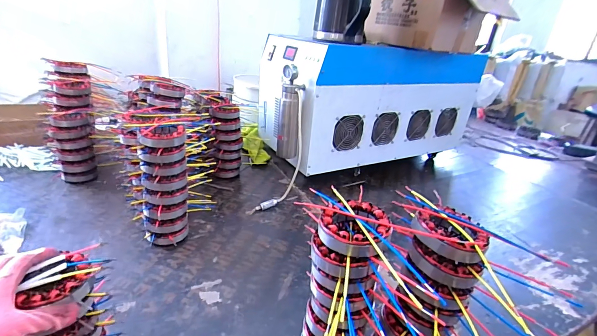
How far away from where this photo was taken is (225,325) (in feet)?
1.72

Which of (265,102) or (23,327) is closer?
(23,327)

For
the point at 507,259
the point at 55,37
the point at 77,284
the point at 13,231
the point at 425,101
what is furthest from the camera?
the point at 55,37

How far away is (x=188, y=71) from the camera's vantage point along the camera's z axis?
149.4cm

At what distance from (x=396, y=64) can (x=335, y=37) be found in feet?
0.76

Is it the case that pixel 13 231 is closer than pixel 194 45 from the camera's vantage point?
Yes

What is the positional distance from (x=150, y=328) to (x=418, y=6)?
3.275 feet

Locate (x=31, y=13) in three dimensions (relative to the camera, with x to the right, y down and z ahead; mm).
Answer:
(-1308, -759, 1557)

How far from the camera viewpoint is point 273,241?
0.73 meters

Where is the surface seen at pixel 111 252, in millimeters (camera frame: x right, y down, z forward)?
(-377, 170, 639)

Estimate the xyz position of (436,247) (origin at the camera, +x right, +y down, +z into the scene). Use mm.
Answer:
(159, 92, 368)

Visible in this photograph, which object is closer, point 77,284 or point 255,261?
point 77,284

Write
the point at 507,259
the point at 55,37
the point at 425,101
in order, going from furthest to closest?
1. the point at 55,37
2. the point at 425,101
3. the point at 507,259

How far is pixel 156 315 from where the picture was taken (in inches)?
20.51

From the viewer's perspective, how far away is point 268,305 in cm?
56.7

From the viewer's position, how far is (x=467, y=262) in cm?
37.3

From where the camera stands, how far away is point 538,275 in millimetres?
696

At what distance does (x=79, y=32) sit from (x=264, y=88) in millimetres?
1327

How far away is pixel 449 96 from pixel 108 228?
112.3cm

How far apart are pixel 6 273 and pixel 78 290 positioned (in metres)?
0.07

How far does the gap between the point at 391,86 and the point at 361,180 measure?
0.33 meters

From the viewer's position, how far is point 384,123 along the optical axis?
103.1 centimetres

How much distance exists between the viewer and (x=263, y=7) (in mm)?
1614
